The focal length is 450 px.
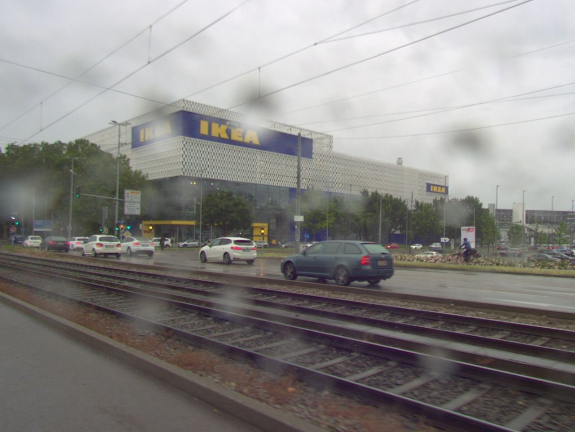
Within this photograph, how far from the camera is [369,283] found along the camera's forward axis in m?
13.2

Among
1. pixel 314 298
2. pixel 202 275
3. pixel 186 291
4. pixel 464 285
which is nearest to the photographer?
pixel 314 298

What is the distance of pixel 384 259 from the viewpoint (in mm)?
12879

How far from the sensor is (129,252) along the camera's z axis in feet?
123

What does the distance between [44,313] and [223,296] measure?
5.52 m

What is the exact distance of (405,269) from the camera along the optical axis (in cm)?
1307

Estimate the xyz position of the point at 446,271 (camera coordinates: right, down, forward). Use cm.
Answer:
(946, 321, 2572)

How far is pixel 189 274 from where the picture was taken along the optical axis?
19635mm

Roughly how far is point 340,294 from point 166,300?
4811 millimetres

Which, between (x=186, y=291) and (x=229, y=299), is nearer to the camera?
(x=229, y=299)

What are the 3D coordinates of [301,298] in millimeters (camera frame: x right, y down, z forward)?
(414, 2263, 12634)

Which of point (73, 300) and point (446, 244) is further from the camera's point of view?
point (446, 244)

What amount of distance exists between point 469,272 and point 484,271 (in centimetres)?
85

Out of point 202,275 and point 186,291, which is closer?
point 186,291

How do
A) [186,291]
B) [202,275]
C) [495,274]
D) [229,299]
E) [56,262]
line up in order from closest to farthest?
[229,299]
[186,291]
[202,275]
[495,274]
[56,262]

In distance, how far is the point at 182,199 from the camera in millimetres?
49111

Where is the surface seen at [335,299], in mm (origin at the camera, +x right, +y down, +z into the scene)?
(1363, 2283, 12564)

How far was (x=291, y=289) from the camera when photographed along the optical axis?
1436 centimetres

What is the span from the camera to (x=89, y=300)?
1392 centimetres

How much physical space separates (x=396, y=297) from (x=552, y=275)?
1485 centimetres

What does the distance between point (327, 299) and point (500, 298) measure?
4972mm

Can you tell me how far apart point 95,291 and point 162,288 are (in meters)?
2.70

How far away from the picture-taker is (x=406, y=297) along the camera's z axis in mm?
11222
